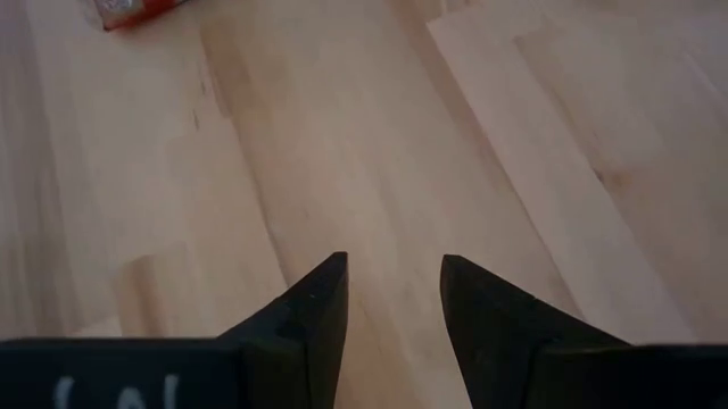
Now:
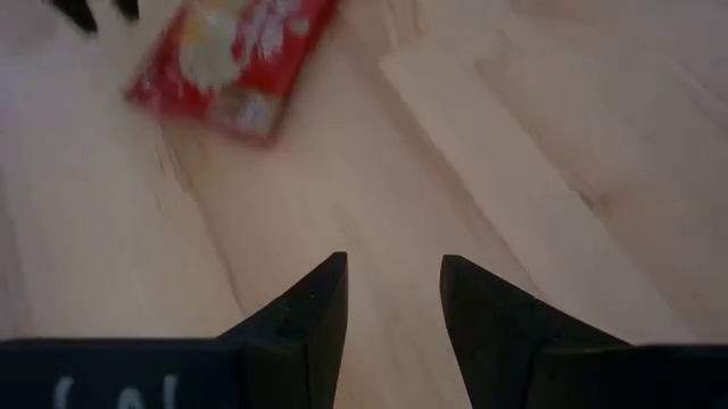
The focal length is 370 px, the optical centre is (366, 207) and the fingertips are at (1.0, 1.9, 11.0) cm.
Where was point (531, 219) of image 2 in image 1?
[552, 191]
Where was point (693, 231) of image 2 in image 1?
[695, 221]
